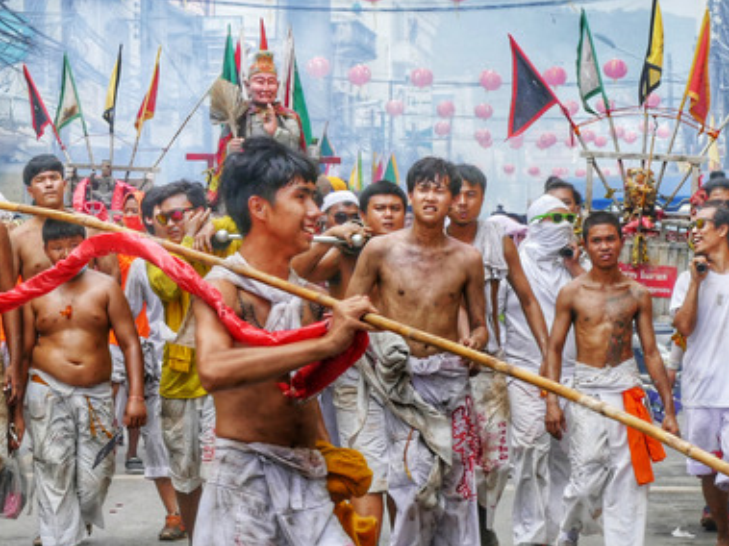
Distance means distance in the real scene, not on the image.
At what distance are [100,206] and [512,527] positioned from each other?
4.23 meters

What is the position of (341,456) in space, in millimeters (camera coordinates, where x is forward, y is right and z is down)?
(4865, -68, 542)

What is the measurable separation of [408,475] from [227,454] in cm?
244

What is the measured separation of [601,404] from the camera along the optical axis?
4.23 meters

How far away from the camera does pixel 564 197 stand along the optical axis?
1133 cm

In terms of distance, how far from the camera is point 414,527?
7041 mm

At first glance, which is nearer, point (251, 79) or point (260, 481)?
point (260, 481)

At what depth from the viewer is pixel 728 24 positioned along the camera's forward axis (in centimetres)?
4215

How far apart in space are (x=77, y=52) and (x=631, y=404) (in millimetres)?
42552

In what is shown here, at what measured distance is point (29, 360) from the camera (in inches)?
320

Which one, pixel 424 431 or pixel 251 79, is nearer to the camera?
pixel 424 431

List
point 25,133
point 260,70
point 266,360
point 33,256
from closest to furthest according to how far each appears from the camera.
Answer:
point 266,360, point 33,256, point 260,70, point 25,133

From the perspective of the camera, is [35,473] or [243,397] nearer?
[243,397]

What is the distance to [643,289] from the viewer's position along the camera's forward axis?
8.82 m

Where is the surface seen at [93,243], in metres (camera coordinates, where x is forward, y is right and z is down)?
(4.78, -0.79, -0.09)

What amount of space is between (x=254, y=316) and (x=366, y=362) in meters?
2.44

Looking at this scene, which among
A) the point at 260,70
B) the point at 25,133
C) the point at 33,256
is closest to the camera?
the point at 33,256

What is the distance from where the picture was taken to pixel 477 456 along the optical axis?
7.36 meters

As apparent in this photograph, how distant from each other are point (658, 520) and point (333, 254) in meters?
3.79

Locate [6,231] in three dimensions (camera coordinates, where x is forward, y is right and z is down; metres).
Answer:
(8.31, -1.83, -0.21)

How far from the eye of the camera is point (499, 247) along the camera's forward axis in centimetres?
859

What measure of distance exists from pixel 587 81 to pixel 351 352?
31.1ft

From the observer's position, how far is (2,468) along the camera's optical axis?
817 centimetres
